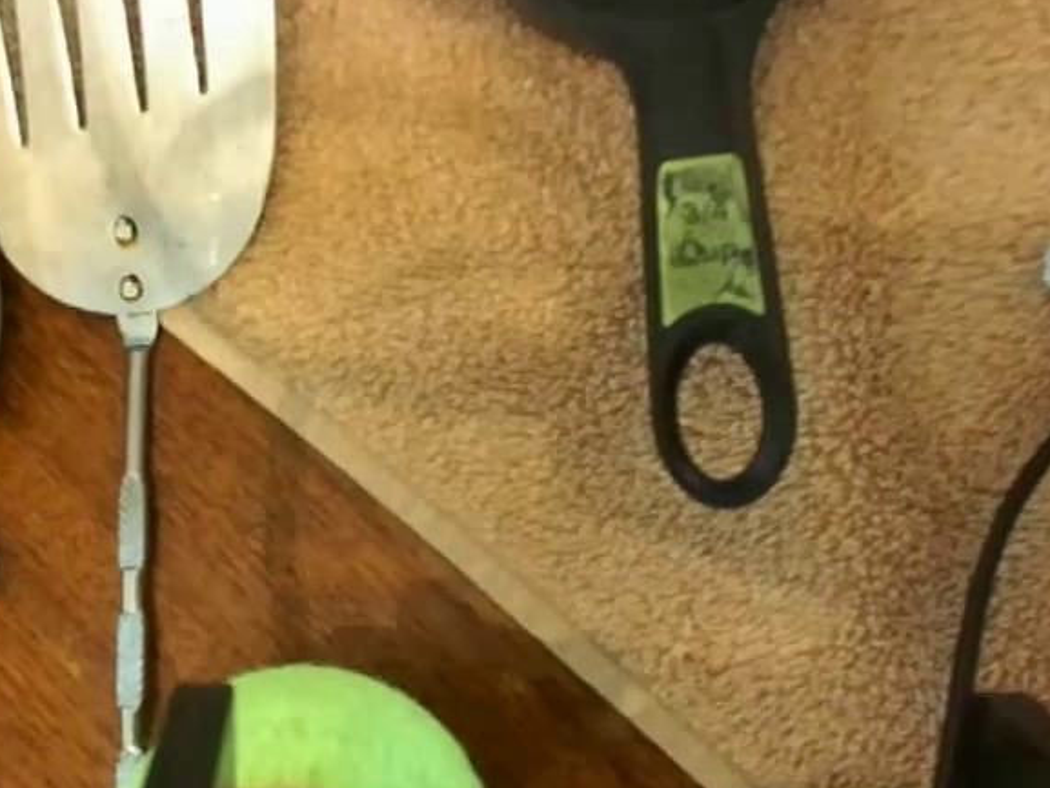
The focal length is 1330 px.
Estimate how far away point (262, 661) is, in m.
0.26
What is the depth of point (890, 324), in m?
0.25
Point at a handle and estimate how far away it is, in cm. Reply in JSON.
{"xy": [716, 306], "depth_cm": 22.1}
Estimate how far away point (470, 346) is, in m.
0.26
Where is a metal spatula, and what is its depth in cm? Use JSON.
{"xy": [117, 179], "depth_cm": 26.1}
